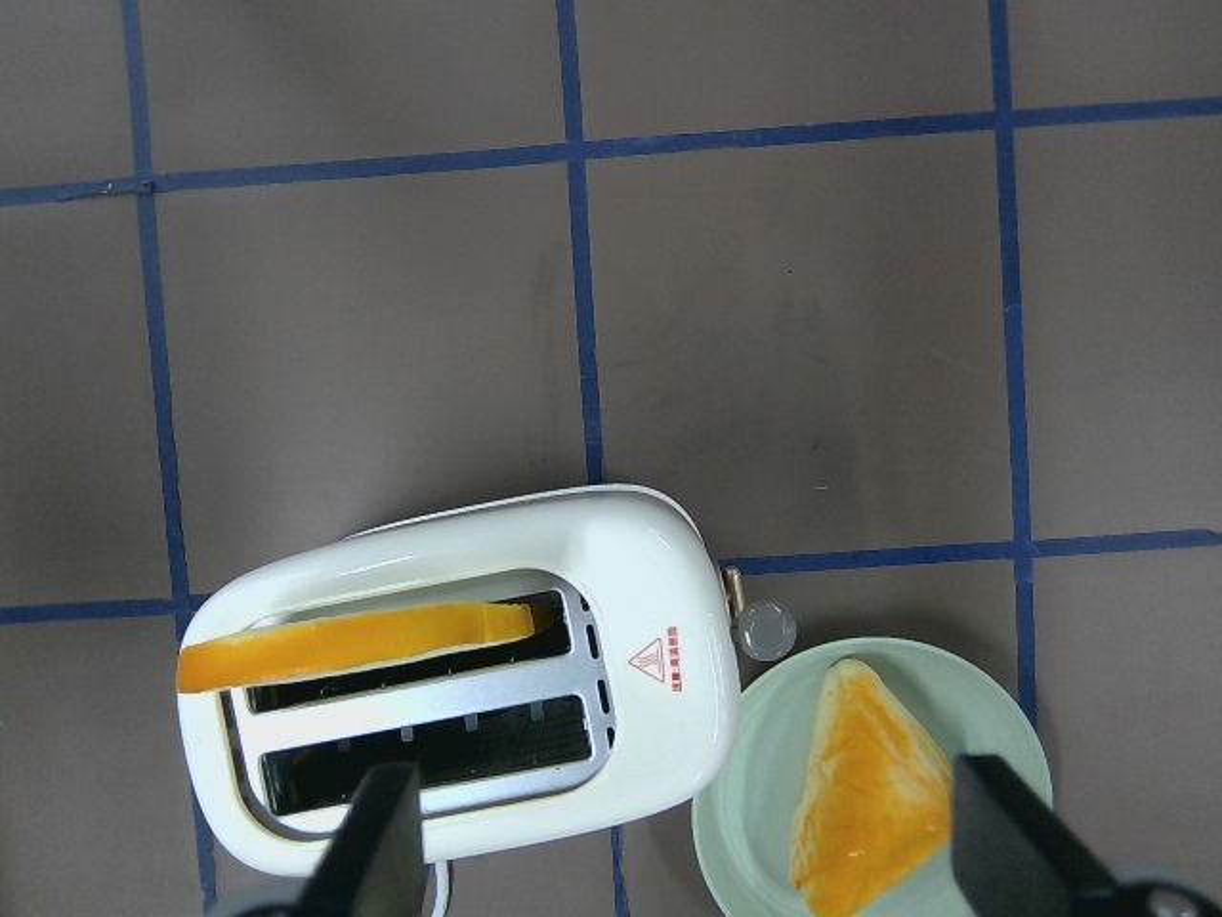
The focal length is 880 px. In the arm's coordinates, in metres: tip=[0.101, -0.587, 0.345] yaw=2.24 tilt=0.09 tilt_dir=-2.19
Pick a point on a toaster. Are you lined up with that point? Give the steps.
Toaster: at (659, 575)
Where the gripper would land: (661, 606)
Offset right in the picture ≈ 0.000 m
Offset up in the picture ≈ 0.011 m
Picture right, in the arm's axes = (cos(yaw), sin(yaw)) = (cos(2.24), sin(2.24)) = (-0.620, 0.784)
Picture up, in the arm's axes = (-sin(yaw), cos(yaw)) = (-0.784, -0.620)
Move = offset right * picture right + offset up * picture up = 0.000 * (-0.620, 0.784) + 0.011 * (-0.784, -0.620) = (-0.009, -0.007) m
Target = tip + move = (0.101, -0.587) + (-0.009, -0.007) = (0.092, -0.594) m
Distance to move = sqrt((-0.009)^2 + (-0.007)^2) = 0.011 m
Lined up (within 0.02 m)? 0.011 < 0.02, so yes
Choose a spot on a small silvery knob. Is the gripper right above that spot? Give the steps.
Small silvery knob: at (768, 627)
Where the gripper would land: (661, 606)
Offset right in the picture ≈ 0.044 m
Offset up in the picture ≈ -0.012 m
Picture right, in the arm's axes = (cos(yaw), sin(yaw)) = (cos(2.24), sin(2.24)) = (-0.620, 0.784)
Picture up, in the arm's axes = (-sin(yaw), cos(yaw)) = (-0.784, -0.620)
Move = offset right * picture right + offset up * picture up = 0.044 * (-0.620, 0.784) + (-0.012) * (-0.784, -0.620) = (-0.018, 0.042) m
Target = tip + move = (0.101, -0.587) + (-0.018, 0.042) = (0.083, -0.545) m
Distance to move = sqrt((-0.018)^2 + 0.042^2) = 0.046 m
Lined up (within 0.02 m)? 0.046 >= 0.02, so no
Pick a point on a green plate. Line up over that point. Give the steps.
Green plate: at (755, 805)
Where the gripper would land: (661, 606)
Offset right in the picture ≈ 0.056 m
Offset up in the picture ≈ -0.147 m
Picture right, in the arm's axes = (cos(yaw), sin(yaw)) = (cos(2.24), sin(2.24)) = (-0.620, 0.784)
Picture up, in the arm's axes = (-sin(yaw), cos(yaw)) = (-0.784, -0.620)
Move = offset right * picture right + offset up * picture up = 0.056 * (-0.620, 0.784) + (-0.147) * (-0.784, -0.620) = (0.081, 0.135) m
Target = tip + move = (0.101, -0.587) + (0.081, 0.135) = (0.182, -0.452) m
Distance to move = sqrt(0.081^2 + 0.135^2) = 0.157 m
Lined up before moving (within 0.02 m)? 0.157 >= 0.02, so no
